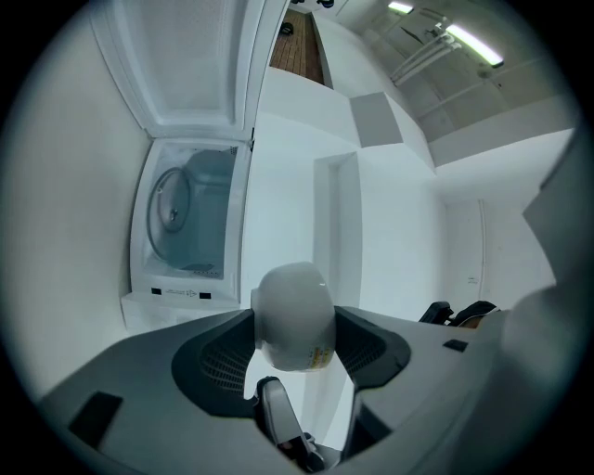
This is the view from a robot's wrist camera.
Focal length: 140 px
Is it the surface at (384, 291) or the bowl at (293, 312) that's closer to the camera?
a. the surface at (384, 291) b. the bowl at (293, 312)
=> b
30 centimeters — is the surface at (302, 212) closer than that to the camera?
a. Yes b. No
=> b
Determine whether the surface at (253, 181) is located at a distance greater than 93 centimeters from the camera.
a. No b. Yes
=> a
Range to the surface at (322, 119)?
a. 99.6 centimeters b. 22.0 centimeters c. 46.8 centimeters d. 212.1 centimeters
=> c
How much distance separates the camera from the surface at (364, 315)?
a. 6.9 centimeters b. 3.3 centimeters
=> a
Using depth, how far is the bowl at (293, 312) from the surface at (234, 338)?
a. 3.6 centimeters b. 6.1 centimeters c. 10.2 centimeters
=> a
